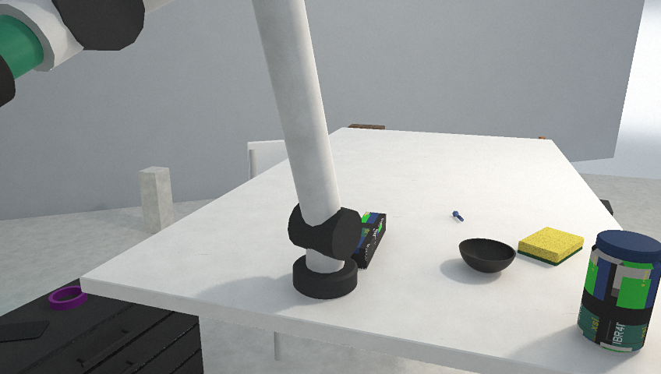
What's the camera depth reading for the sponge at (550, 245) (mm)?
=> 814 mm
Say how far the bowl at (487, 253) is from the box at (369, 238). [mm]
=> 215 mm
Depth order question: does the jar at (620, 290) come after the spot at pixel (349, 198) going away from the camera? Write 1 for yes and 0 for no.
=> 0
what is distance of the box at (369, 238) to the camera
[mm]
=> 807 mm
What is the direct line distance between the spot at pixel (230, 197) and the jar at (620, 290) (mm)?
=> 857 mm
How far away from the viewer does the bowl at (487, 253) sit (mm)?
=> 809 mm
So how far away from us is the spot at pixel (447, 264) in this picture (mm)?
=> 794 mm
camera to the spot at pixel (315, 182) distance pls
[mm]
=> 623 mm
